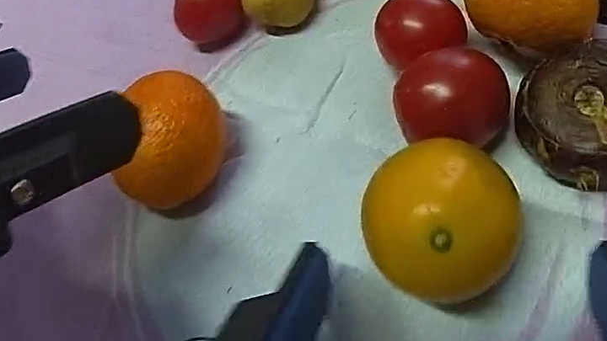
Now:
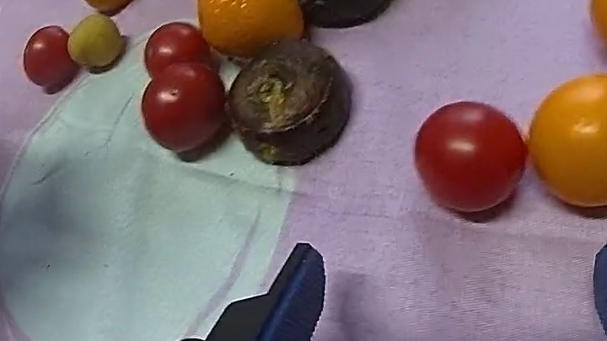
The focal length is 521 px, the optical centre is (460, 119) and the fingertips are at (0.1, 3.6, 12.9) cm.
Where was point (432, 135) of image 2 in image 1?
out of view
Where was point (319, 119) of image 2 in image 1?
out of view
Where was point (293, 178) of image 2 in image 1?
[602, 206]
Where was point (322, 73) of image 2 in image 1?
out of view
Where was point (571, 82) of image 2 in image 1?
out of view
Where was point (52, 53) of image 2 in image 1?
[215, 3]
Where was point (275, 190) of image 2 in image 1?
[579, 219]
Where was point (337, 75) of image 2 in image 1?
out of view
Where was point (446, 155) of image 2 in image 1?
out of view
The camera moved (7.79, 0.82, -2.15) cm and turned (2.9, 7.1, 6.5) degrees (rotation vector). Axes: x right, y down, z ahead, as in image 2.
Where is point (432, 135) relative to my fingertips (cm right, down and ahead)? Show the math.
Same point in image 1: out of view, so can't triangulate
Estimated depth ≈ 13.8 cm
Right of the camera = (x - centre x) × depth / focal length = (432 - 460) × 13.8 / 521 = -0.7 cm
Down from the camera = (y - centre y) × depth / focal length = (135 - 119) × 13.8 / 521 = 0.4 cm
From the fingertips = (right, down, depth) - fingertips = (-0.7, 0.4, 13.8) - (0.1, 3.6, 12.9) = (-0.8, -3.2, 0.9) cm
Would closing now pinch that exact spot? no
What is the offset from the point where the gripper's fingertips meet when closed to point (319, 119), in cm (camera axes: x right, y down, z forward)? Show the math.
Same point in image 1: out of view, so can't triangulate
Estimated depth ≈ 15.7 cm
Right of the camera = (x - centre x) × depth / focal length = (319 - 460) × 15.7 / 521 = -4.2 cm
Down from the camera = (y - centre y) × depth / focal length = (119 - 119) × 15.7 / 521 = 0.0 cm
From the fingertips = (right, down, depth) - fingertips = (-4.2, 0.0, 15.7) - (0.1, 3.6, 12.9) = (-4.3, -3.6, 2.8) cm
Would closing now pinch that exact spot? no
